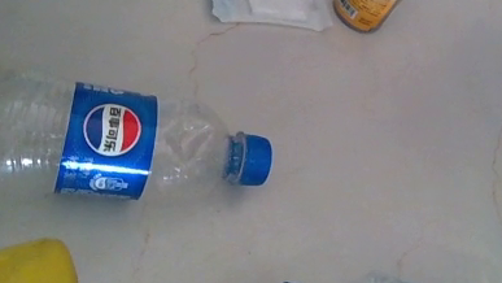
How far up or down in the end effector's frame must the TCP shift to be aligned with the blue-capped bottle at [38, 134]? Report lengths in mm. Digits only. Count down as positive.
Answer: 54
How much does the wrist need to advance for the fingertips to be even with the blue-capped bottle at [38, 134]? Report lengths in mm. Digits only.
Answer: 129
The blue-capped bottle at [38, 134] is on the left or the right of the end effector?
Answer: left
